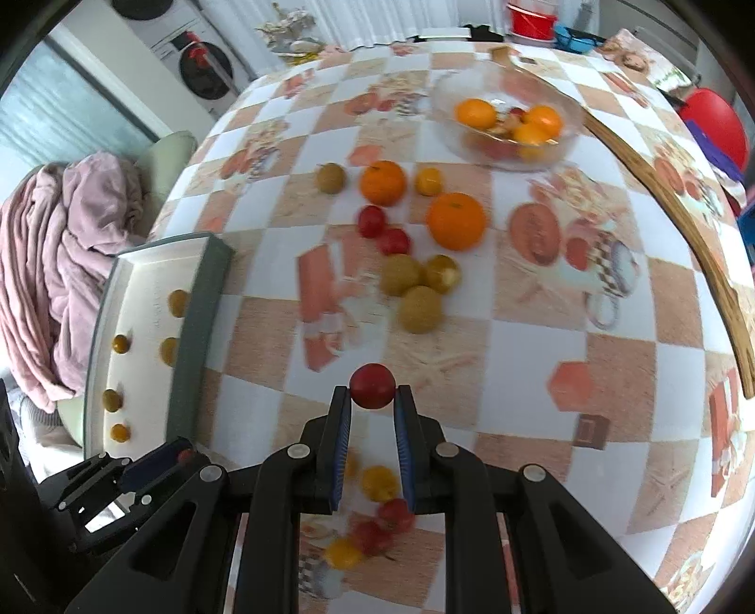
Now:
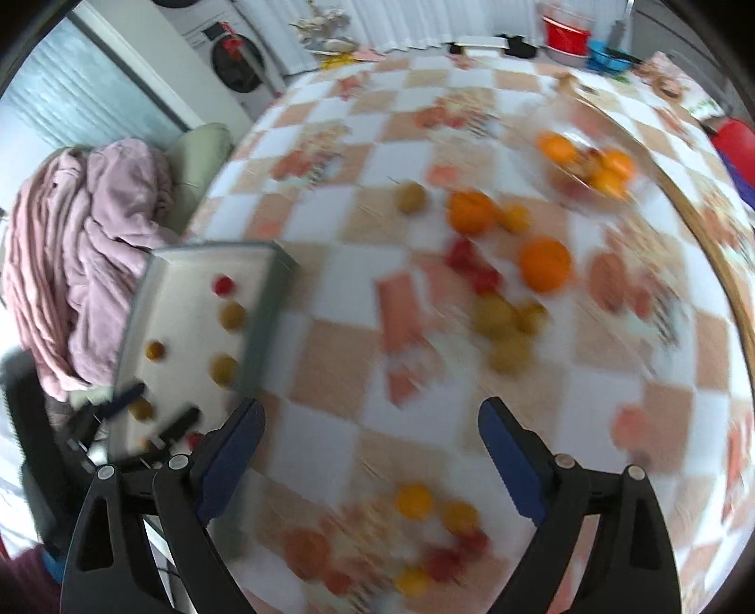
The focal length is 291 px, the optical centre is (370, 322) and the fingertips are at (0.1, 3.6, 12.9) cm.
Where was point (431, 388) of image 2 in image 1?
[346, 351]
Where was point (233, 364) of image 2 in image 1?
[178, 345]
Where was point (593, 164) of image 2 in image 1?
[513, 121]
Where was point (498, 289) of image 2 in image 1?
[406, 250]
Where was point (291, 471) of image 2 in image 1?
[227, 439]
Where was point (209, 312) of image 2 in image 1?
[162, 303]
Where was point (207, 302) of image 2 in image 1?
[161, 294]
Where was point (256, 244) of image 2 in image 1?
[198, 237]
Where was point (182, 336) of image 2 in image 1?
[142, 328]
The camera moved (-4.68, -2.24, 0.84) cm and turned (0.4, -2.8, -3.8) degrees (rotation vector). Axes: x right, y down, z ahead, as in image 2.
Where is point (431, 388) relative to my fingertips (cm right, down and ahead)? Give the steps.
Match in image 1: (346, 351)
Lens distortion: small
With the camera's turn undone = (346, 351) rotated by (-0.4, 2.8, 3.8) degrees = (358, 352)
Parallax in x = 358 − 431 = -73 px
Pixels from centre = 358 − 370 = -12 px
Depth = (focal length × move right − pixels from centre × move ahead) ÷ parallax = (291 × (-4.68) − (-12) × 0.84) ÷ (-73) = (-1361.88 − (-10.08)) ÷ (-73) = -1351.8 ÷ (-73) = 18.5 cm
Right of the camera ≈ 4.0 cm
Down from the camera ≈ 4.3 cm
From the fingertips = (right, down, depth) − fingertips = (4.0, 4.3, 18.5) − (0.1, 3.6, 12.9) = (3.9, 0.7, 5.6) cm
If I closed now, would that point be between the fingertips? no
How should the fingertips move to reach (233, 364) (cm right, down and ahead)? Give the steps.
Match in image 1: (178, 345)
Lens distortion: too large to triangulate
Depth ≈ 20.8 cm
Right of the camera ≈ -10.7 cm
Down from the camera ≈ 3.3 cm
From the fingertips = (right, down, depth) − fingertips = (-10.7, 3.3, 20.8) − (0.1, 3.6, 12.9) = (-10.8, -0.3, 7.9) cm
If I closed now, would that point be between the fingertips? no
